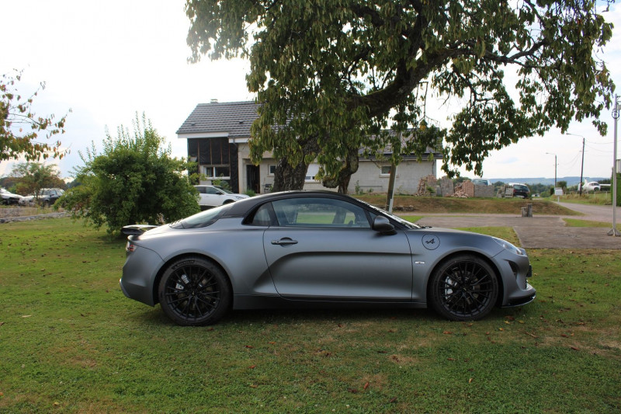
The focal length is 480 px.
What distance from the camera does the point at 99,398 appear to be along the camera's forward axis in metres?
3.21

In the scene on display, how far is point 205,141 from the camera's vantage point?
32.9m

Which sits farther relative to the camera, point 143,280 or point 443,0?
point 443,0

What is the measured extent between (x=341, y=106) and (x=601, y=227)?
39.6 feet

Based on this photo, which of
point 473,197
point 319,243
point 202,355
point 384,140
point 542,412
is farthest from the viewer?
point 473,197

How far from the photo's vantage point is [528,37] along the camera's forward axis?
8172 mm

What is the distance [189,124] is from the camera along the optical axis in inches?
1320

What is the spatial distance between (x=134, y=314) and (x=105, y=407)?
240 centimetres

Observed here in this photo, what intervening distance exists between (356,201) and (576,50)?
486 centimetres

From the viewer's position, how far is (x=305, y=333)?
15.2ft

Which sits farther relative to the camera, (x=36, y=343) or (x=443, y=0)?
(x=443, y=0)

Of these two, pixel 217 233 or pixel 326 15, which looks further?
pixel 326 15

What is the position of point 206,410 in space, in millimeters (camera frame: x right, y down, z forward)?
(-660, 1296, 3043)

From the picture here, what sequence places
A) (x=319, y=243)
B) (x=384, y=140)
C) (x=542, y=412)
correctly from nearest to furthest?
(x=542, y=412) → (x=319, y=243) → (x=384, y=140)

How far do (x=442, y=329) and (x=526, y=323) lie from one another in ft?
3.24

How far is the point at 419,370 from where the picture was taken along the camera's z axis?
145 inches

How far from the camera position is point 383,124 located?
1099 centimetres

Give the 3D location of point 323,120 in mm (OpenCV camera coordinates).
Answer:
(187, -1267, 6961)

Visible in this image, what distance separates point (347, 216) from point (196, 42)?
5140 mm

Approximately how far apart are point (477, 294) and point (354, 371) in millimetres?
1970

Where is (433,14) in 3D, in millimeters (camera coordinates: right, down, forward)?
(1774, -2776, 6887)

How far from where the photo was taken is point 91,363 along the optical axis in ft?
12.6

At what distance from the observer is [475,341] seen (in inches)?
171
